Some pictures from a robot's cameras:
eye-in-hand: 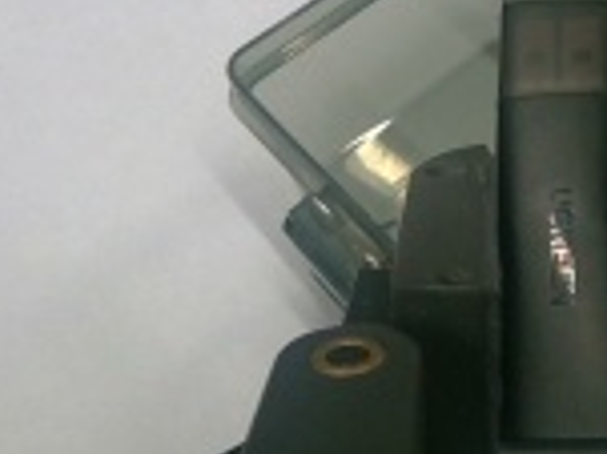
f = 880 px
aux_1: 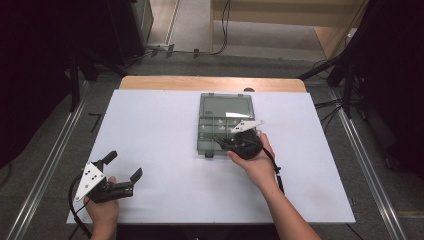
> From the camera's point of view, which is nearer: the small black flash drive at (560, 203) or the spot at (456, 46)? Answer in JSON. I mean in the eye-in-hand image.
{"estimate": "small black flash drive at (560, 203)"}
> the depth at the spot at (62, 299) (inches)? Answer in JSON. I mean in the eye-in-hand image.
{"estimate_in": 7.9}
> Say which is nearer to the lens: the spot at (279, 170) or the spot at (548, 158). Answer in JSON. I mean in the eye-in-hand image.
{"estimate": "spot at (548, 158)"}
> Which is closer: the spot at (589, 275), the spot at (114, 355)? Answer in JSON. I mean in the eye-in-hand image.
{"estimate": "spot at (589, 275)"}
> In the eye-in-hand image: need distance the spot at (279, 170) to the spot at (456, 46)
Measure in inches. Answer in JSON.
{"estimate_in": 1.9}
